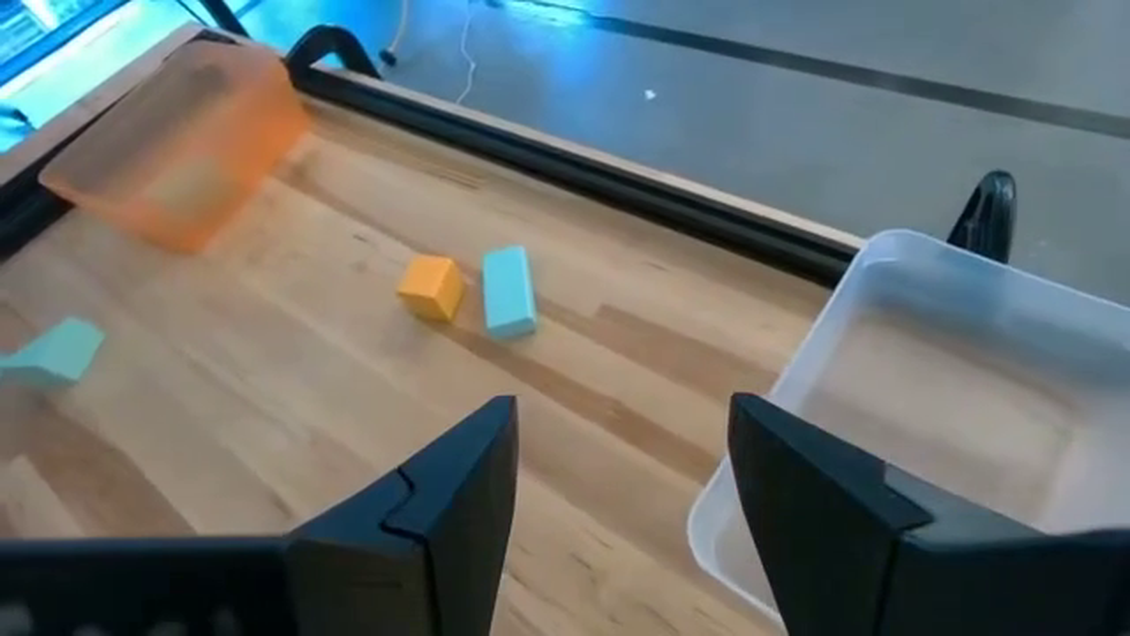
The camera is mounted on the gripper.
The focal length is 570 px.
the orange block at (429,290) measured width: 4.0 cm
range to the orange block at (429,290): 36.4 cm
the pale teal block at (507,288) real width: 3.1 cm
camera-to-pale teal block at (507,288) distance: 37.1 cm
